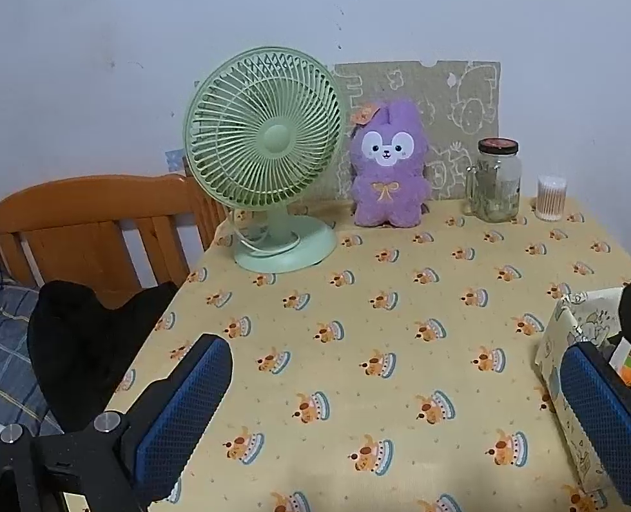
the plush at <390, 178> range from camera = 66.3 centimetres
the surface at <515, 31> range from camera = 59.5 centimetres
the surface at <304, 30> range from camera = 65.7 centimetres
